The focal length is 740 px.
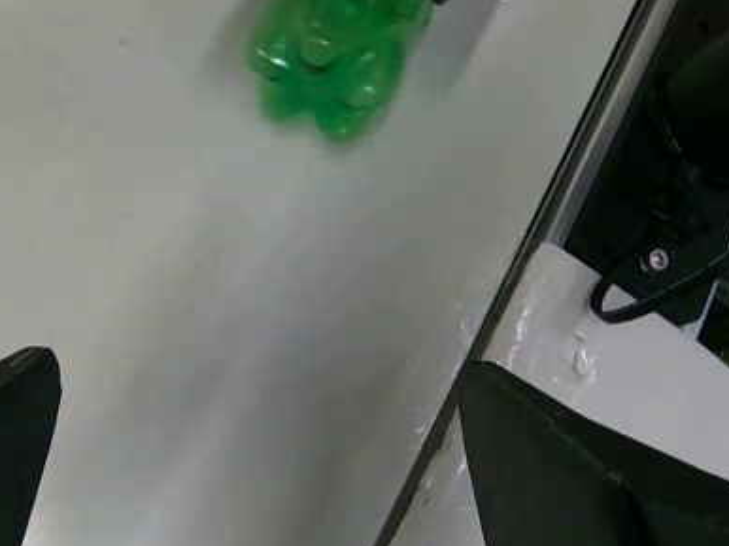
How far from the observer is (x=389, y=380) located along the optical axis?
0.31m

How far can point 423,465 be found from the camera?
303mm

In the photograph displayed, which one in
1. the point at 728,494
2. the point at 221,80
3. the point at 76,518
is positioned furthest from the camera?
the point at 221,80

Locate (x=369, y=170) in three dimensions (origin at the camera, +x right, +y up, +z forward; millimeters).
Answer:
(2, 45, 329)

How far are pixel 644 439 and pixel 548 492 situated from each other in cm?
25.5

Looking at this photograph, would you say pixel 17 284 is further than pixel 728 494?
Yes

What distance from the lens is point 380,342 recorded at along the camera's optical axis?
12.22 inches

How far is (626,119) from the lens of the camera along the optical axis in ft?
1.22

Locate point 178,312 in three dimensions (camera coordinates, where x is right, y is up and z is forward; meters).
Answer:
(-0.073, -0.016, 0.287)

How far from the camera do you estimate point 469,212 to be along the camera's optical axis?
340 millimetres

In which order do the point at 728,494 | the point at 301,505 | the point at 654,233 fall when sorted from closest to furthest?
the point at 728,494 → the point at 301,505 → the point at 654,233

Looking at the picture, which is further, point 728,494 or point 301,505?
point 301,505

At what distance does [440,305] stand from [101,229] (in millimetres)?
145

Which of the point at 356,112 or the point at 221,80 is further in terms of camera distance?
the point at 221,80

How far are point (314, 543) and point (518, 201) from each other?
0.18 m

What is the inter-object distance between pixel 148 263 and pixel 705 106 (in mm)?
253

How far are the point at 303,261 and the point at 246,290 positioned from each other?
0.089 ft

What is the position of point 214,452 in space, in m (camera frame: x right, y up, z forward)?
(-0.057, -0.069, 0.278)

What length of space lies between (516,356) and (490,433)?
0.647 feet

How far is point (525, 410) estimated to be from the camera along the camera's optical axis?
11.4 cm

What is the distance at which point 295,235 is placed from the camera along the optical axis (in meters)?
0.31

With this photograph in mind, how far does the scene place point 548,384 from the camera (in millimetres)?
324

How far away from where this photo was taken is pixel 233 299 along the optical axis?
0.969 ft
